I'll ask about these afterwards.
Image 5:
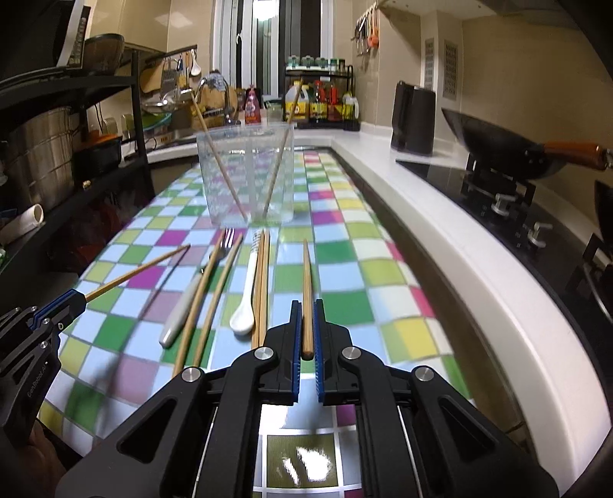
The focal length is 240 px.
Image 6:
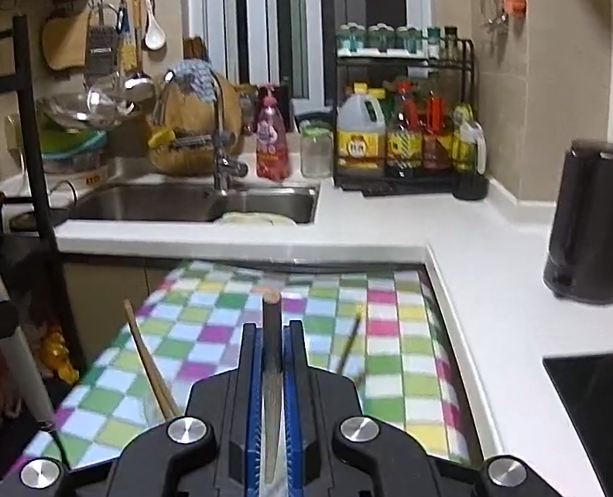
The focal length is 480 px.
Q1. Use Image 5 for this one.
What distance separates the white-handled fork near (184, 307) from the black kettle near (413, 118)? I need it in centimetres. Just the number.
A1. 78.7

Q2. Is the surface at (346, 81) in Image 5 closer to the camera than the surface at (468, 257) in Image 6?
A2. No.

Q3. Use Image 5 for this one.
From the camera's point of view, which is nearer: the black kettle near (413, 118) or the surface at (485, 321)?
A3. surface at (485, 321)

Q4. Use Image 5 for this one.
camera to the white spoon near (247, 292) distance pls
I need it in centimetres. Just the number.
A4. 24.4

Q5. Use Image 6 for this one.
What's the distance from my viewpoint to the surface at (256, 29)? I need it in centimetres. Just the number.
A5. 143.1

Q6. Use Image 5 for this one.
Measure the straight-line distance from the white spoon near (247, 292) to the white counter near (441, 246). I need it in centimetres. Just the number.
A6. 23.1

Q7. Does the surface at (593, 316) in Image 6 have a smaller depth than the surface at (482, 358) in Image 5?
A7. No.

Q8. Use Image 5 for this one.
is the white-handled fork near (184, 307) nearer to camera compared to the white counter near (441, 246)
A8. Yes.

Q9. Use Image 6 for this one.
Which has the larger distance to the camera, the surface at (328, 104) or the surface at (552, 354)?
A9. surface at (328, 104)

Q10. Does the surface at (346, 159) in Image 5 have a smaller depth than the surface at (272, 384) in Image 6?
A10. No.

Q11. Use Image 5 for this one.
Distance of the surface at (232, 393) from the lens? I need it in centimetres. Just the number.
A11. 5.9

